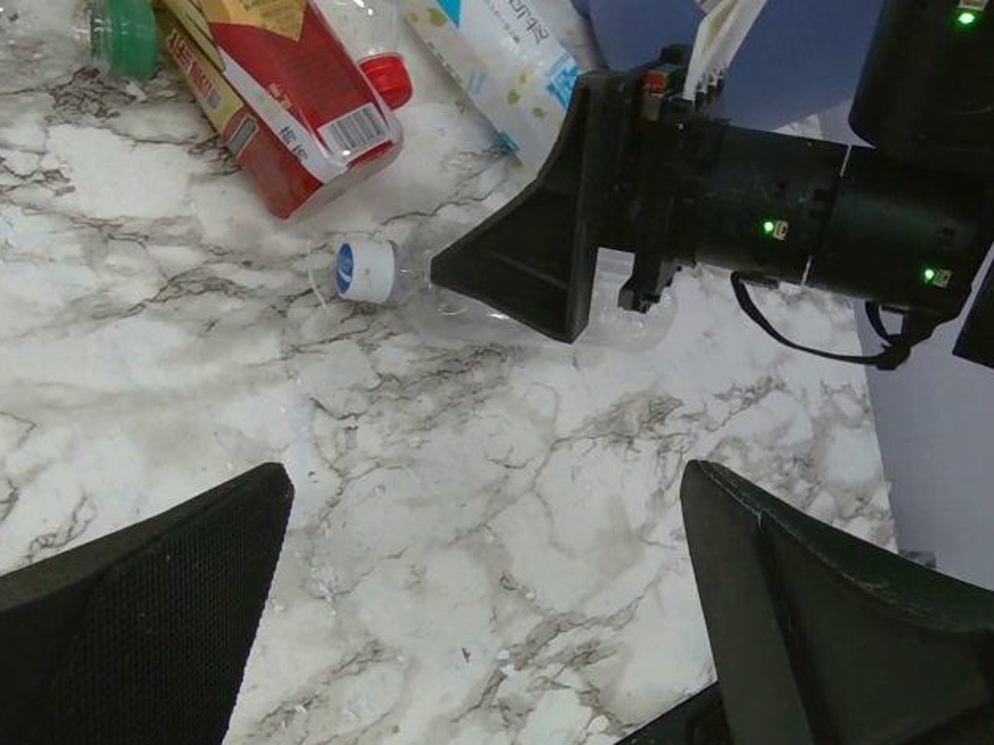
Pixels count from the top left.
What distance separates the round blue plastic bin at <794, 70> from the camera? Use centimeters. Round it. About 43 centimeters
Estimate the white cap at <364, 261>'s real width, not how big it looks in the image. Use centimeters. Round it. About 3 centimeters
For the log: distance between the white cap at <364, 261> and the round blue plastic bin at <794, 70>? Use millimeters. About 296 millimeters
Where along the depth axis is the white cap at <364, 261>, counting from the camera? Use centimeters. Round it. About 35 centimeters
